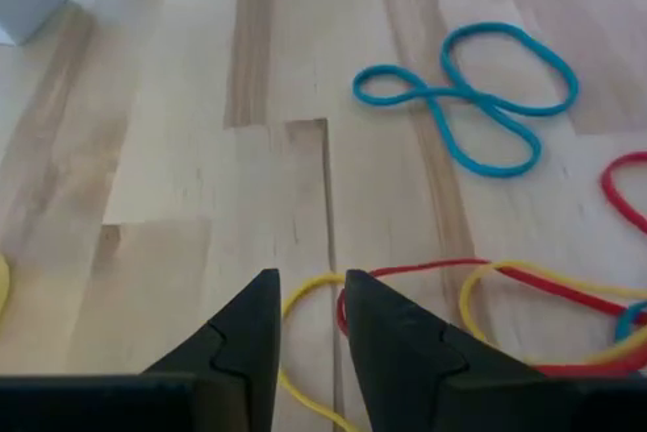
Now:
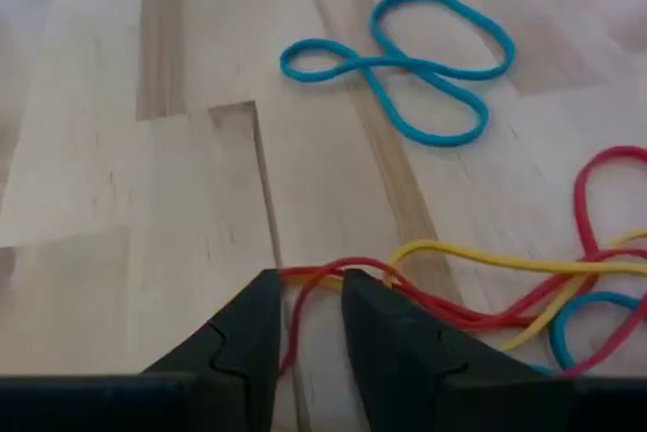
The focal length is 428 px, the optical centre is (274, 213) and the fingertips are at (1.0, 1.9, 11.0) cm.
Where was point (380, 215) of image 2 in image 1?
[426, 231]
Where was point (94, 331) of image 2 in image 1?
[178, 302]
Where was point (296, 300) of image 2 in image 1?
[337, 302]
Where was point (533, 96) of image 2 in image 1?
[590, 136]
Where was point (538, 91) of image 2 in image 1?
[596, 131]
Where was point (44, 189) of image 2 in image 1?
[145, 179]
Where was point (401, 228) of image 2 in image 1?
[443, 244]
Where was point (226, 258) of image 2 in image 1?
[289, 256]
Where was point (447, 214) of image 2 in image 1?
[488, 238]
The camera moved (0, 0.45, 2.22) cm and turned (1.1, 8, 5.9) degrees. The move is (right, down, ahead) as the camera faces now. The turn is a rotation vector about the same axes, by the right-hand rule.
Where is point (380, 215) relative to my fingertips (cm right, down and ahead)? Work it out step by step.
Same point in image 1: (426, 231)
Lens distortion: small
Corrected for the turn = (426, 231) rotated by (-1.1, -8, -5.9) degrees = (363, 226)
Parallax in x = 363 − 380 = -17 px
Pixels from centre = 363 − 274 = 89 px
Depth = (focal length × move right − pixels from centre × move ahead) ÷ parallax = (428 × 0 − 89 × 2.22) ÷ (-17) = (0 − 197.58) ÷ (-17) = -197.58 ÷ (-17) = 11.6 cm
Right of the camera = (x − centre x) × depth ÷ focal length = (380 − 274) × 11.6 ÷ 428 = 2.9 cm
Down from the camera = (y − centre y) × depth ÷ focal length = (215 − 213) × 11.6 ÷ 428 = 0.1 cm
From the fingertips = (right, down, depth) − fingertips = (2.9, 0.1, 11.6) − (1.0, 1.9, 11.0) = (1.9, -1.8, 0.6) cm
Between the fingers? maybe
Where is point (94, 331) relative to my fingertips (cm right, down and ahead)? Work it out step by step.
Same point in image 1: (178, 302)
Lens distortion: small
Corrected for the turn = (178, 302) rotated by (-1.1, -8, -5.9) degrees = (123, 327)
Parallax in x = 123 − 94 = 29 px
Pixels from centre = 123 − 274 = -151 px
Depth = (focal length × move right − pixels from centre × move ahead) ÷ parallax = (428 × 0 − (-151) × 2.22) ÷ 29 = (0 − (-335.22)) ÷ 29 = 335.22 ÷ 29 = 11.6 cm
Right of the camera = (x − centre x) × depth ÷ focal length = (94 − 274) × 11.6 ÷ 428 = -4.9 cm
Down from the camera = (y − centre y) × depth ÷ focal length = (331 − 213) × 11.6 ÷ 428 = 3.2 cm
From the fingertips = (right, down, depth) − fingertips = (-4.9, 3.2, 11.6) − (1.0, 1.9, 11.0) = (-5.9, 1.3, 0.6) cm
Between the fingers? no
